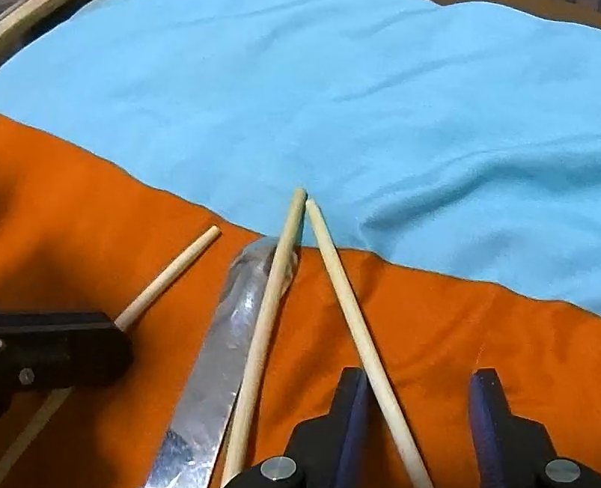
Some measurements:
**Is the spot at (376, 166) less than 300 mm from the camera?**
yes

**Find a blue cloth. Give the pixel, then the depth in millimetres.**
(416, 102), 168 mm

